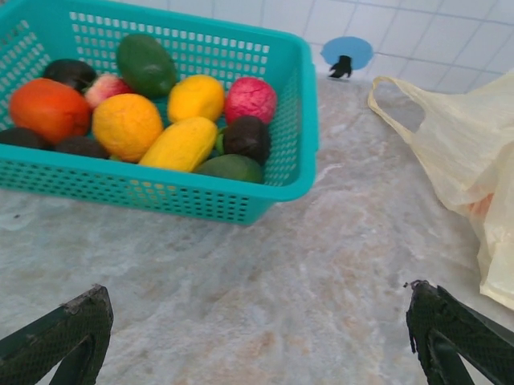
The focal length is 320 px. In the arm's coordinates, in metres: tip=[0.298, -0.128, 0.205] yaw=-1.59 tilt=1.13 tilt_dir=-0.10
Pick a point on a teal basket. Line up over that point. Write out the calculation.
Teal basket: at (161, 196)
Going straight down, the gripper lands at: (219, 382)
Error right in the picture: about -0.067 m
Error up in the picture: about 0.144 m
Picture right, in the arm's axes = (cos(yaw), sin(yaw)) = (cos(-1.59), sin(-1.59)) = (-0.019, -1.000)
Picture up, in the arm's axes = (-sin(yaw), cos(yaw)) = (1.000, -0.019)
Move = error right * picture right + error up * picture up = -0.067 * (-0.019, -1.000) + 0.144 * (1.000, -0.019) = (0.145, 0.064) m
Goal = tip + move = (0.298, -0.128) + (0.145, 0.064) = (0.443, -0.064) m
Distance to move = sqrt(0.145^2 + 0.064^2) = 0.158 m
Lined up to begin with (within 0.02 m)? 0.158 >= 0.02, so no
